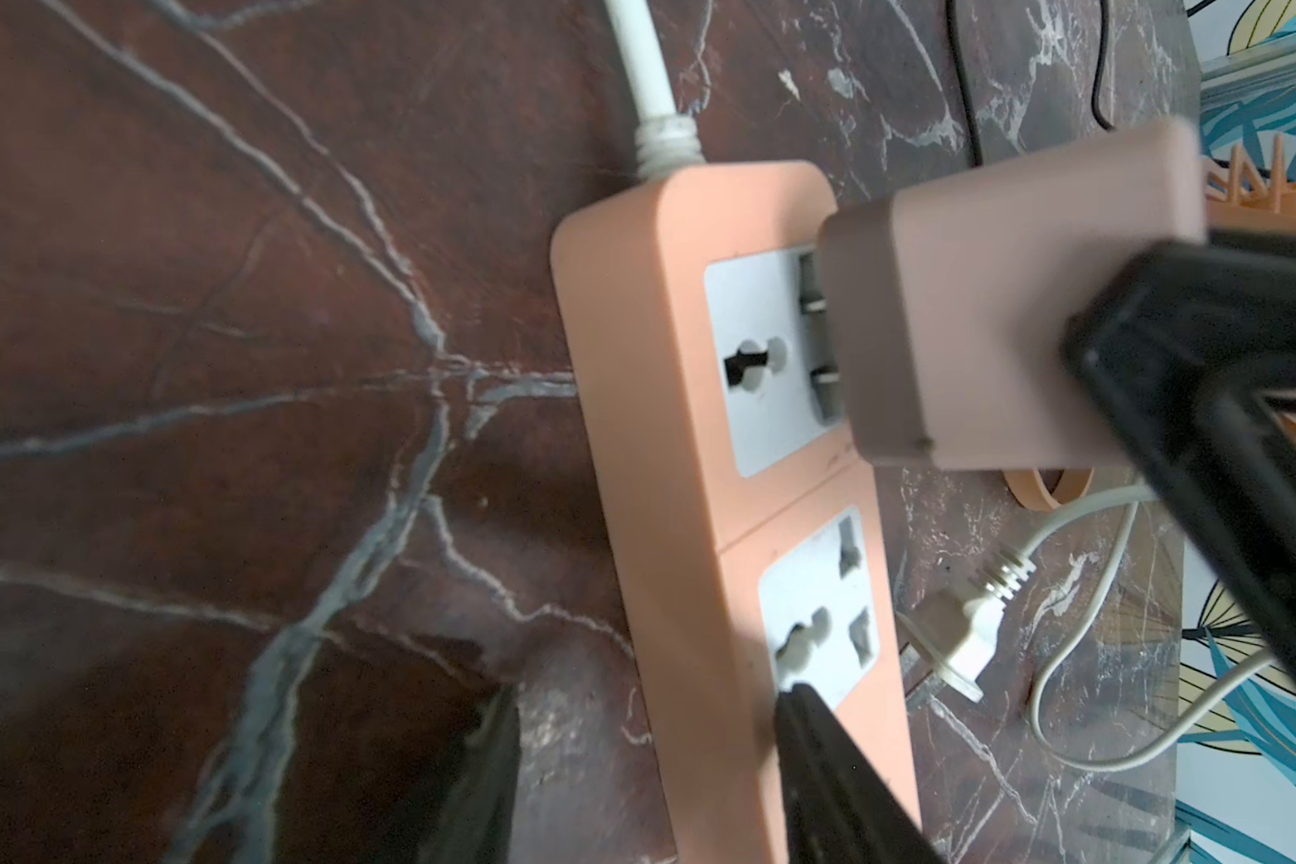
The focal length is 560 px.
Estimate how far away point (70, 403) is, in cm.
6.5
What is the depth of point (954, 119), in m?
0.214
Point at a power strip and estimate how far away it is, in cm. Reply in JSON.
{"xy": [732, 471], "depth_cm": 9.1}
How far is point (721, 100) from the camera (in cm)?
13.4
